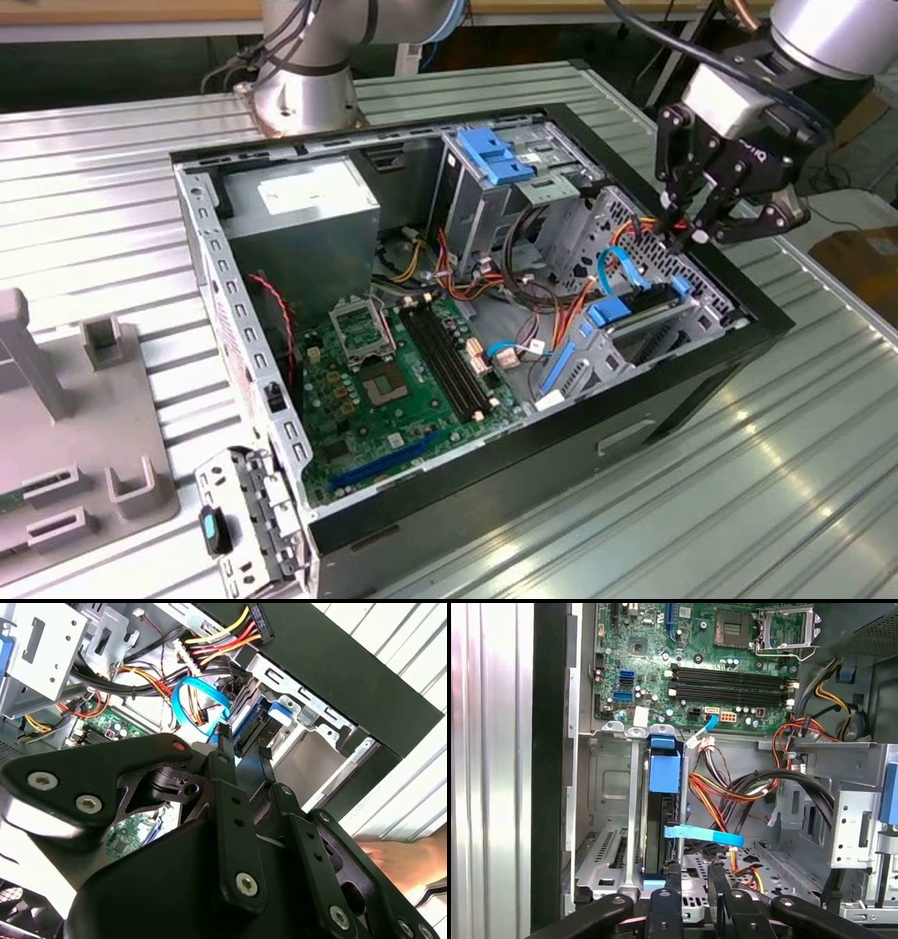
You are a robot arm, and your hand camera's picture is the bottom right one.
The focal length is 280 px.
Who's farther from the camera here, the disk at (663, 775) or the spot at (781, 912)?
disk at (663, 775)

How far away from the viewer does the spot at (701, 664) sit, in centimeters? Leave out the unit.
33.2

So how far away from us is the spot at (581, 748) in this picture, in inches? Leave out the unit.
11.7

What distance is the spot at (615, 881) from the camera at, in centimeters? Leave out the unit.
21.8

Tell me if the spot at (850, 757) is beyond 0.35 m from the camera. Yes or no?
No

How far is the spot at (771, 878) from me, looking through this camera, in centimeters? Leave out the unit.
27.8

